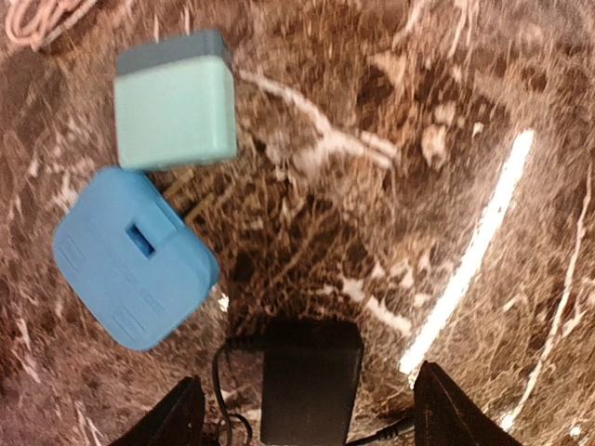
### In this picture, how far from the camera is the surface at (110, 45) (m)?
Maybe 0.116 m.

### In this picture, how far from the camera is the teal plug seen at (175, 103) (m)?
Maybe 0.093 m.

### In this picture, how far from the camera is the black adapter plug seen at (309, 381) (m)?
Maybe 0.101 m.

### In this picture, how far from the camera is the blue plug seen at (131, 255) (m)?
Maybe 0.109 m.

### In this picture, how far from the camera is the surface at (241, 18) (m)?
Maybe 0.114 m.

### In this picture, how far from the camera is the surface at (548, 303) (m)?
Maybe 0.121 m.

### What's the as-the-crow-flies distance from the black adapter plug seen at (309, 381) to the blue plug seen at (131, 255) (m)?
It's about 0.079 m.

### Estimate the camera's range to the surface at (16, 144). Give it in m.
Looks like 0.123 m.

